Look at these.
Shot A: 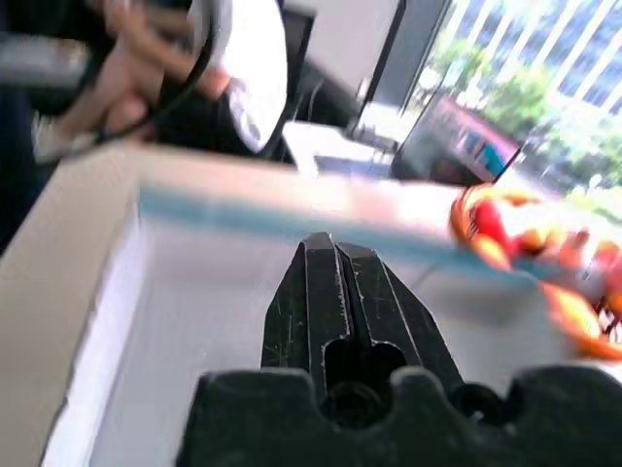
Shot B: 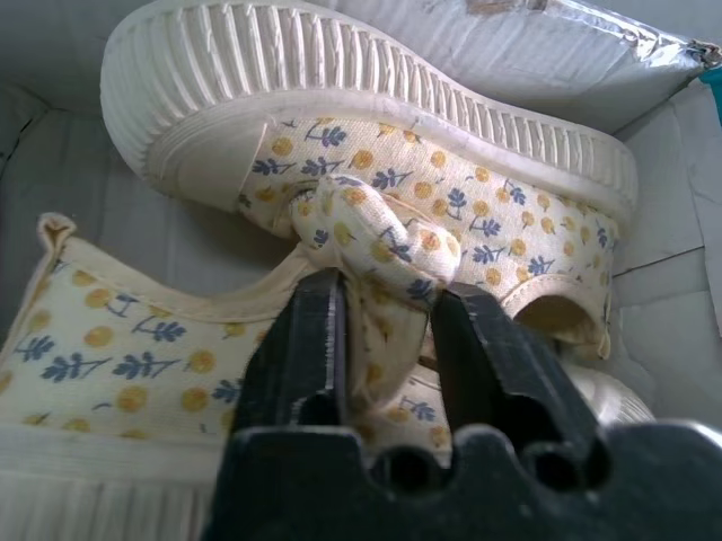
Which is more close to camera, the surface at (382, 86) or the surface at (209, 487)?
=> the surface at (209, 487)
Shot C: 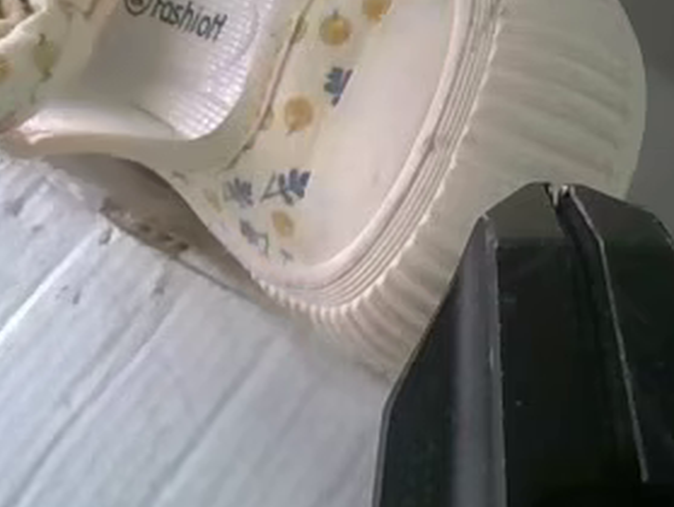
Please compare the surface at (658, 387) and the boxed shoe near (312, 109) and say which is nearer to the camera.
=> the surface at (658, 387)
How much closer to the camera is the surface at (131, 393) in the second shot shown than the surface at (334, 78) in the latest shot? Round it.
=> 6 cm
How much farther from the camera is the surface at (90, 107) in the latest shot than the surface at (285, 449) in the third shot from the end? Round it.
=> 13 cm
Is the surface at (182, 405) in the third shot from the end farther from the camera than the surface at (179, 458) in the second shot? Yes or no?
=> yes
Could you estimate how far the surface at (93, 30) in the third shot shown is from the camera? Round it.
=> ~18 cm
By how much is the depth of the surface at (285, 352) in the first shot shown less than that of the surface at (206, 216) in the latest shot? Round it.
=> 10 cm
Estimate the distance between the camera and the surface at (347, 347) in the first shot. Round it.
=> ~6 cm
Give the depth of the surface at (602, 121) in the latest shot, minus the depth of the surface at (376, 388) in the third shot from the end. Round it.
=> 6 cm
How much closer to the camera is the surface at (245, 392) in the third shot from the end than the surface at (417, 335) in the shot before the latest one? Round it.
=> 5 cm
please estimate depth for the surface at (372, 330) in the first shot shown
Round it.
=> ~6 cm
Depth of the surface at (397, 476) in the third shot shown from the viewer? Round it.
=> ~7 cm
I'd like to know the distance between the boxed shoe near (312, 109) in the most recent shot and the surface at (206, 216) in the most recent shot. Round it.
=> ~3 cm
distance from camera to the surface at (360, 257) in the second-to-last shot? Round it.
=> ~10 cm
